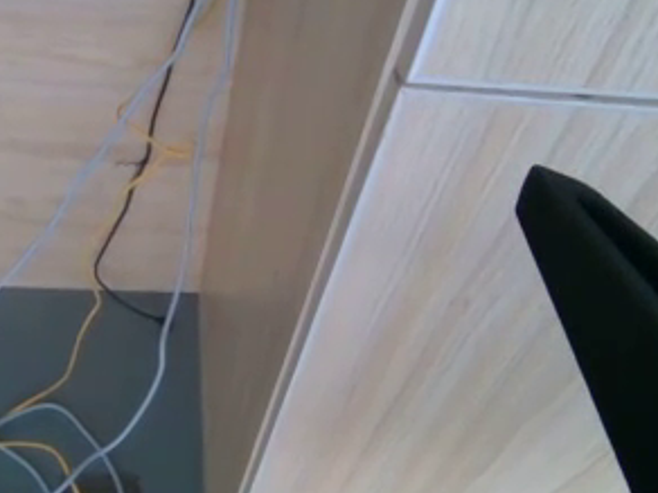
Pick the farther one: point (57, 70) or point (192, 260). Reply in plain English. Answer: Point (192, 260) lies farther out.
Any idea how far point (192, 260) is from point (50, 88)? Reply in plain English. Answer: It comes to 39 cm.
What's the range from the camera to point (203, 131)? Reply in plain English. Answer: That's 102 cm.
